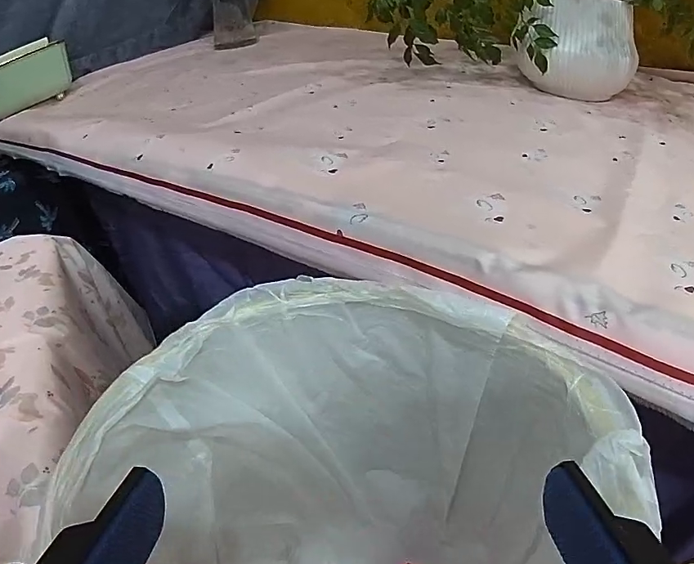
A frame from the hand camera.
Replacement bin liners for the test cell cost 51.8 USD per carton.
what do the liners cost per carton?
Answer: The liners cost 51.8 USD per carton.
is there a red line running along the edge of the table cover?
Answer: Yes, a red line runs along the table cover's edge.
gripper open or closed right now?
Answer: The gripper is open, with its two fingers well apart.
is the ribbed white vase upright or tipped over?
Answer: The ribbed white vase is standing upright.
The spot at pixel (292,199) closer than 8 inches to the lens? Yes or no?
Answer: no
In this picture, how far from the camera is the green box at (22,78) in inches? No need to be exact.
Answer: I'd say 30 inches.
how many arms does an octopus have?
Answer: An octopus has eight arms.
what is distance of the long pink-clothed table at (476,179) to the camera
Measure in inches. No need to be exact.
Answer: Approximately 13 inches.
